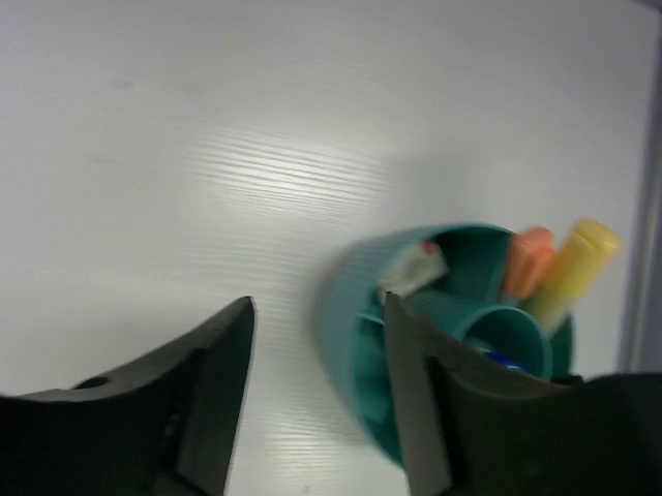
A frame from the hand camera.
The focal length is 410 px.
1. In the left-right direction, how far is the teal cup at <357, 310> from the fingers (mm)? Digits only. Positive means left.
-18
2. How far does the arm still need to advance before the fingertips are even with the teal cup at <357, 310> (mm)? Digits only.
31
